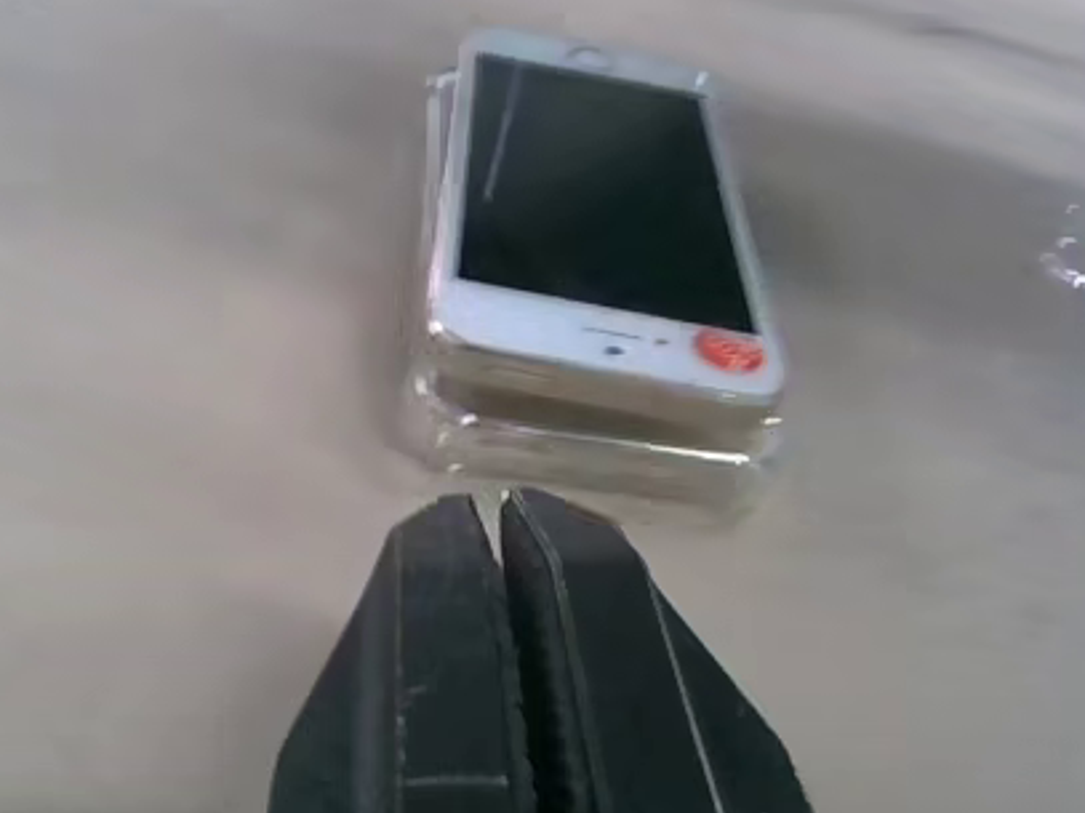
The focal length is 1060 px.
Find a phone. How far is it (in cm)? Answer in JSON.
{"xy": [611, 321], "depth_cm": 15.6}
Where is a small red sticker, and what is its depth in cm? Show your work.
Location: (742, 355)
Edges: (693, 345), (763, 359)
Size in the image = √((763 - 693)² + (359 - 345)²) = 71 px
Actual size ≈ 1.1 cm
Distance from the camera = focal length · actual size / size in the image = 1060 · 1.1 / 71 = 16.4 cm
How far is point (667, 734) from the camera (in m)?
0.063
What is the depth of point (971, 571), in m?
0.154
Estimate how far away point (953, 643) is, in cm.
14.3
